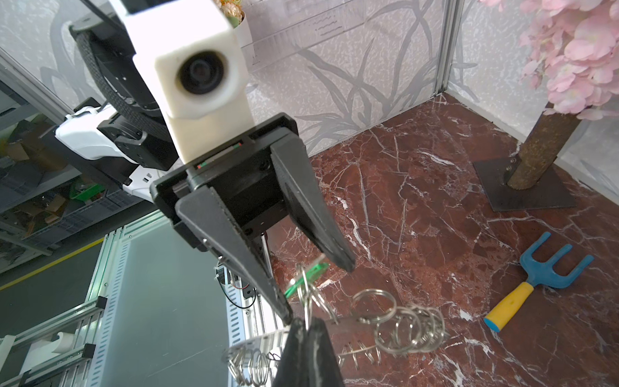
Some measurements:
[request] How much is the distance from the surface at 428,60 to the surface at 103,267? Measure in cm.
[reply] 124.7 cm.
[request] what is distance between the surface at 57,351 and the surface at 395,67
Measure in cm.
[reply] 123.0 cm.
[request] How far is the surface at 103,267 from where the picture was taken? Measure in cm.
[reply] 75.5 cm.
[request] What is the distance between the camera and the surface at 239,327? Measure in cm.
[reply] 52.2 cm.
